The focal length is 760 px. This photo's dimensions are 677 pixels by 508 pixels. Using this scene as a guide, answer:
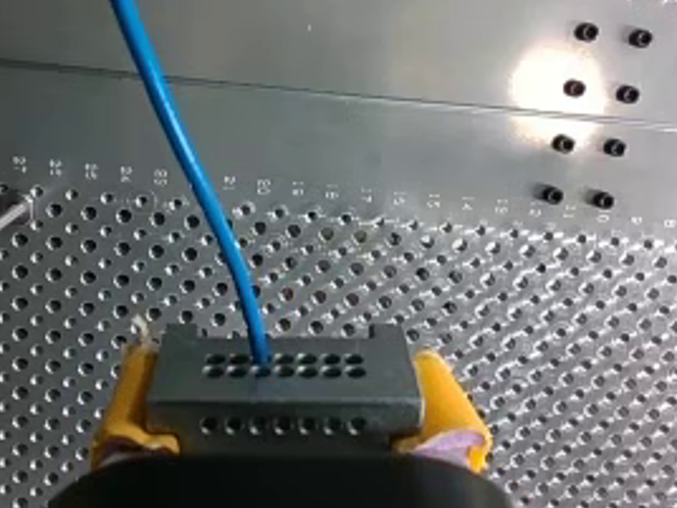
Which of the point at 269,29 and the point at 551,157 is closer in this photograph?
the point at 269,29

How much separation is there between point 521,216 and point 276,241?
145 mm

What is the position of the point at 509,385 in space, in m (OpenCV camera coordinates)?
(0.107, 0.083, 0.491)

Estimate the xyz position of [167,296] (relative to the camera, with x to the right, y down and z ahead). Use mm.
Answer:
(-103, 26, 454)

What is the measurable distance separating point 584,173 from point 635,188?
3.2 centimetres

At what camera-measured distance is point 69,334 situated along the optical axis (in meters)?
0.454

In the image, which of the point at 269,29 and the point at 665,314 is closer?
the point at 269,29

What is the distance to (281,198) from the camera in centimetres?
44.2

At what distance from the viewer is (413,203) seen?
450 mm

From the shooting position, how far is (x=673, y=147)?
0.454 metres

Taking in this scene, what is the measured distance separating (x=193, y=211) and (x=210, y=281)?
45mm

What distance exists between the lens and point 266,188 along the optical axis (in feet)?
1.443

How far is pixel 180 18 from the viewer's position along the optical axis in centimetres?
40.8

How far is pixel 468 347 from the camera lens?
48.1 cm

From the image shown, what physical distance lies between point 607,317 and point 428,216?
0.130 meters

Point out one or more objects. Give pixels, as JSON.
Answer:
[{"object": "connector", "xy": [286, 387]}]

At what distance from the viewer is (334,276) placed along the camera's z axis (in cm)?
46.0

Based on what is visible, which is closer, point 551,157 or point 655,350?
point 551,157
